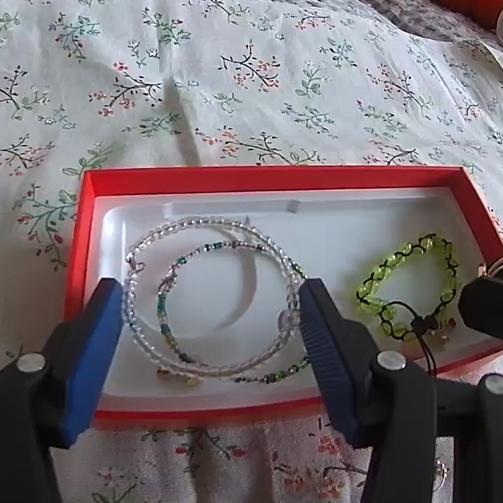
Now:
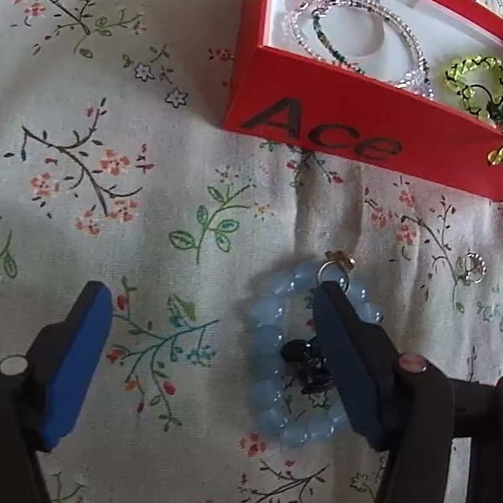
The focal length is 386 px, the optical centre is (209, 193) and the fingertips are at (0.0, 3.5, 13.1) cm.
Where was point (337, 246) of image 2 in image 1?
out of view
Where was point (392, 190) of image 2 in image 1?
[307, 444]
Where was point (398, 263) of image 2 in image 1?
out of view
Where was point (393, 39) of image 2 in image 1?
[269, 276]
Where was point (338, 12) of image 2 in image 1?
[196, 265]
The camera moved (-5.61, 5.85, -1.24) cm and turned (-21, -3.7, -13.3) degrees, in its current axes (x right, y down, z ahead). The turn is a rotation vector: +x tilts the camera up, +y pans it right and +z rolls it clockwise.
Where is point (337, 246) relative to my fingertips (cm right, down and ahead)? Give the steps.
Match in image 1: out of view, so can't triangulate
Depth: about 15.8 cm
Right of the camera: about 5.5 cm
Down from the camera: about 2.3 cm
Offset = (right, down, depth) - fingertips = (5.5, 2.3, 15.8) - (0.0, 3.5, 13.1) = (5.5, -1.2, 2.7) cm
Would the fingertips close on that exact spot? no
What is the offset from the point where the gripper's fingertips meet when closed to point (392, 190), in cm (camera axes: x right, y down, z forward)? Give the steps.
Match in image 1: (307, 444)
Lens distortion: too large to triangulate
Depth: about 16.9 cm
Right of the camera: about 8.7 cm
Down from the camera: about -0.1 cm
Offset = (right, down, depth) - fingertips = (8.7, -0.1, 16.9) - (0.0, 3.5, 13.1) = (8.7, -3.6, 3.8) cm
Would the fingertips close on that exact spot? no
